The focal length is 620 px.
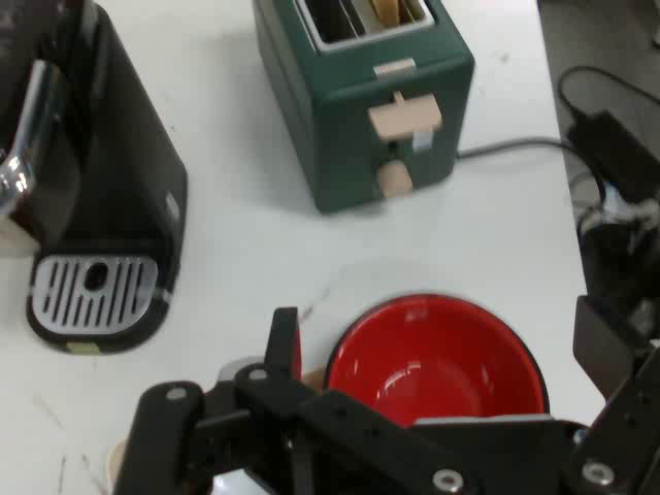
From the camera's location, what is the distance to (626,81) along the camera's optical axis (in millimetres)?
1744

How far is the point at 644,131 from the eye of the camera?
5.445ft

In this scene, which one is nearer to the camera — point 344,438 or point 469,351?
point 344,438

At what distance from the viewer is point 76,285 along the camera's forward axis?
0.523m

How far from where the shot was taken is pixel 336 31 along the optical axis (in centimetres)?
54.0

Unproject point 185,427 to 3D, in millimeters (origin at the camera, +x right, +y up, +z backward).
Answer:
(-27, -34, -116)

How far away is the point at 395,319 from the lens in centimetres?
48.0

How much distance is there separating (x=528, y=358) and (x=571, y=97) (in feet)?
4.776

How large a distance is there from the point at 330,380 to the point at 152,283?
0.581 ft

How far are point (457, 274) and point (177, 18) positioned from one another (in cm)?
43.2

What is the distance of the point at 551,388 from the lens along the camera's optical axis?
49.3 centimetres

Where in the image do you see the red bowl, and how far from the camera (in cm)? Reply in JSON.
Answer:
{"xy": [438, 360], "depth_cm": 48.9}

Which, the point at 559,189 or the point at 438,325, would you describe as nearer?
the point at 438,325

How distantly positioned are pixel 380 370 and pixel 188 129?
0.317 meters

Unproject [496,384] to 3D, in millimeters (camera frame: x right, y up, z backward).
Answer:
(124, -103, -469)

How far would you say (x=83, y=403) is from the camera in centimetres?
49.7

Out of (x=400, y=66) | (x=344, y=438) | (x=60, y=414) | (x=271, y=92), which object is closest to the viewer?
(x=344, y=438)

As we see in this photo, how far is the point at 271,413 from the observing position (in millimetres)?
122
